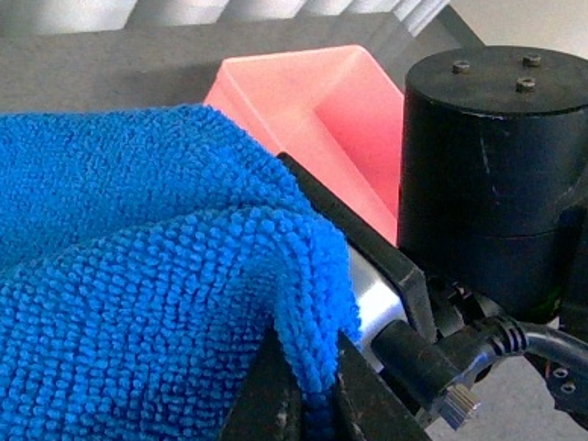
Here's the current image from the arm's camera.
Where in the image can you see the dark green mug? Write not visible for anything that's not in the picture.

not visible

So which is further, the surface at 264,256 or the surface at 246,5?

surface at 246,5

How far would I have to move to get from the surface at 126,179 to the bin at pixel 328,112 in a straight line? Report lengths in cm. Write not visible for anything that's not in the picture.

62.4

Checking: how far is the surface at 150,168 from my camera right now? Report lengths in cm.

13.9

